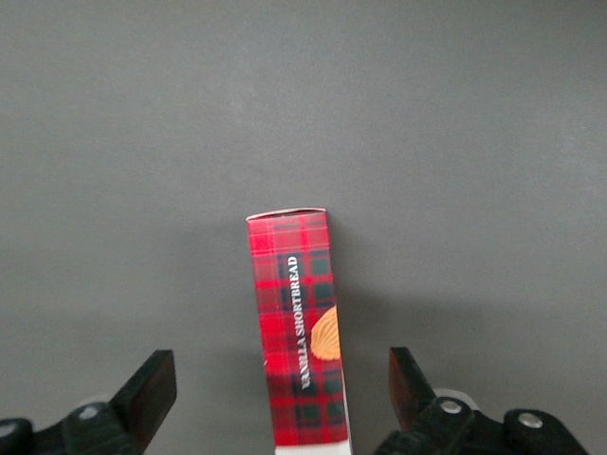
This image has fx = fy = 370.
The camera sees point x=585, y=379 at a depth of 28.6cm.
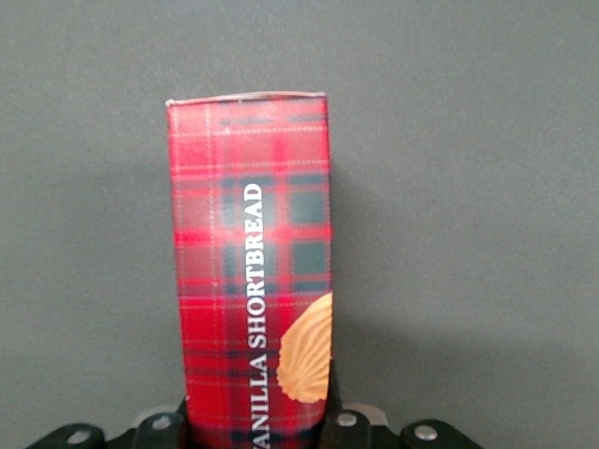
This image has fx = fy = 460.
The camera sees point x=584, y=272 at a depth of 21.8cm.
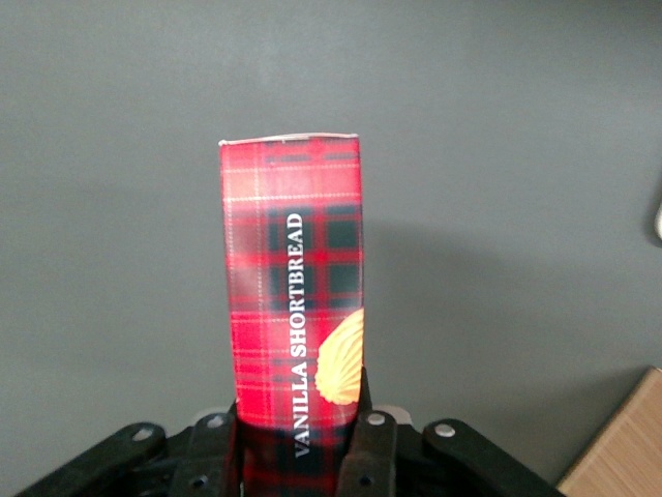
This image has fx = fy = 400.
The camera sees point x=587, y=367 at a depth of 53.0cm.
